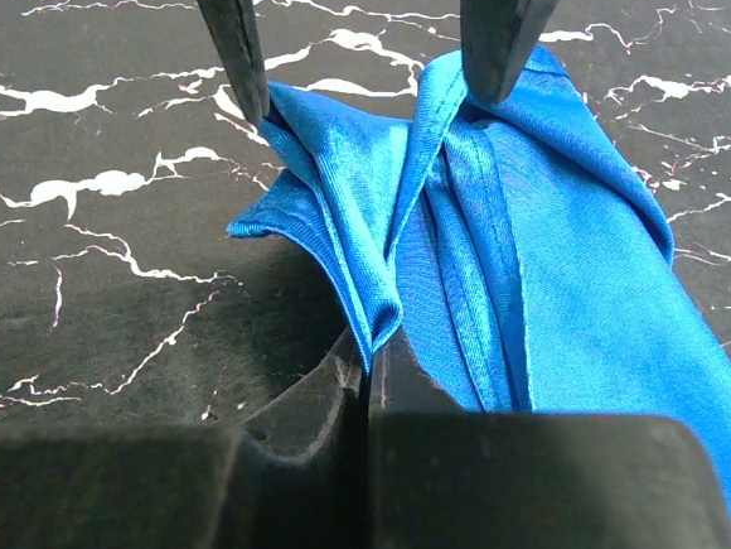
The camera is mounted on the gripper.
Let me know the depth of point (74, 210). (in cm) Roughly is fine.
Approx. 15 cm
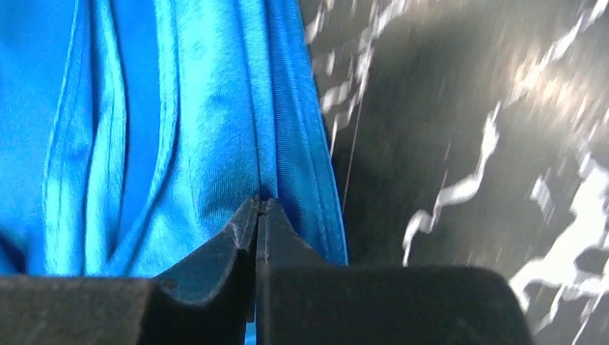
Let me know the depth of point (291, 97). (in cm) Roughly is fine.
Approx. 14 cm
